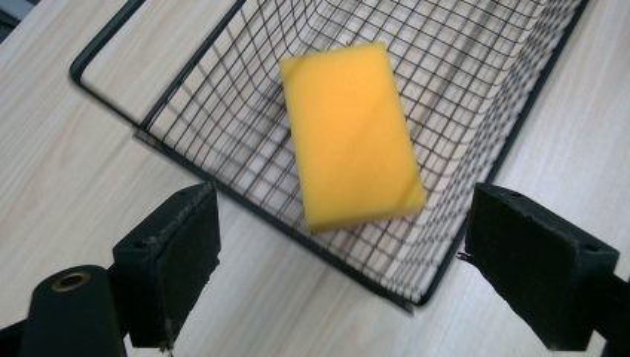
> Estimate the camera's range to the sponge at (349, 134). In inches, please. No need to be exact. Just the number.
7
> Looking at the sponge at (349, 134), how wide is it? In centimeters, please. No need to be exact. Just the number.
7
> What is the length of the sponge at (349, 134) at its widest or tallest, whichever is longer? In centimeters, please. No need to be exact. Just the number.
11
